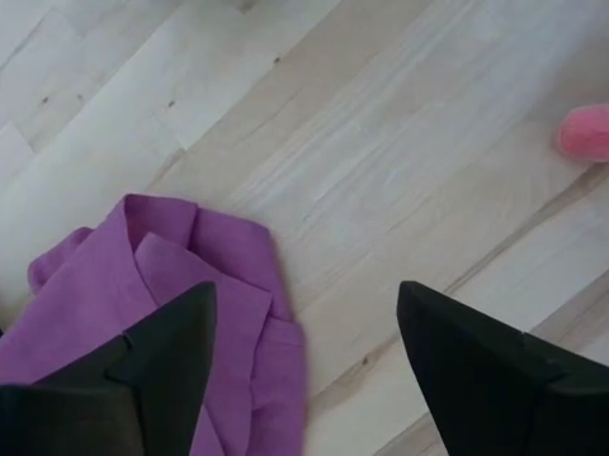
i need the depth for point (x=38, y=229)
12.3 inches
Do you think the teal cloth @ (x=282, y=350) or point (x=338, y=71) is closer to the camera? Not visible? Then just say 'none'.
none
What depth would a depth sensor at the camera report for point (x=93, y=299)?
8.6 inches
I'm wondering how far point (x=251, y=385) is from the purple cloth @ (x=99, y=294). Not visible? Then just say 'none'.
4.1 inches
